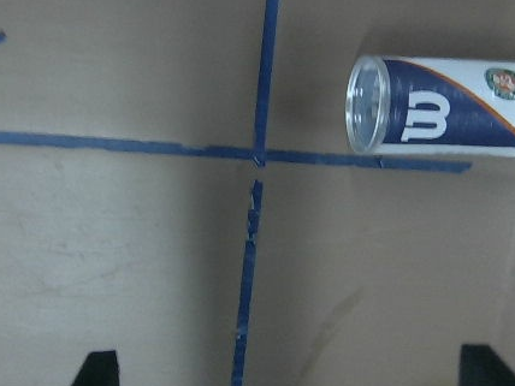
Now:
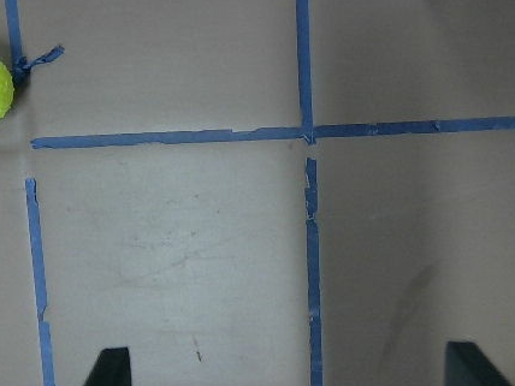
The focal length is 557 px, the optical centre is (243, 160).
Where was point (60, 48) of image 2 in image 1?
[2, 35]
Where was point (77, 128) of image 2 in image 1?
[11, 122]
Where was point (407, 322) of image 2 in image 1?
[327, 344]
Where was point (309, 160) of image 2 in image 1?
[256, 182]
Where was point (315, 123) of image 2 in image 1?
[267, 147]
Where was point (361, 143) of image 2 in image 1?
[308, 171]
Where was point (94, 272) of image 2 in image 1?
[14, 277]
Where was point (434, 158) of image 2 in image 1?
[373, 192]
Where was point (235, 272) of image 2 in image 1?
[167, 287]
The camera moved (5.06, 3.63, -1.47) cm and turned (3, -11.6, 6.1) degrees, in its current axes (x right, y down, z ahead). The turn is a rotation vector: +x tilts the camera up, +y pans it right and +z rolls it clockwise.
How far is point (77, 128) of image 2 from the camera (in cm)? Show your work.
Match in image 1: (11, 122)
Lens distortion: small
Without the rotation = (11, 122) rotated by (-3, 11.6, -6.1) degrees = (134, 170)
Shift in x = 134 − 77 = 57 px
Pixels from centre = 134 − 243 = -109 px
Depth = (focal length × move right − pixels from centre × move ahead) ÷ shift = (557 × 5.06 − (-109) × (-1.47)) ÷ 57 = (2818.42 − 160.23) ÷ 57 = 2658.19 ÷ 57 = 46.6 cm
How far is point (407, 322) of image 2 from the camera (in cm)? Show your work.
Match in image 1: (327, 344)
Lens distortion: small
Without the rotation = (327, 344) rotated by (-3, 11.6, -6.1) degrees = (473, 372)
Shift in x = 473 − 407 = 66 px
Pixels from centre = 473 − 243 = 230 px
Depth = (focal length × move right − pixels from centre × move ahead) ÷ shift = (557 × 5.06 − 230 × (-1.47)) ÷ 66 = (2818.42 − (-338.1)) ÷ 66 = 3156.52 ÷ 66 = 47.8 cm
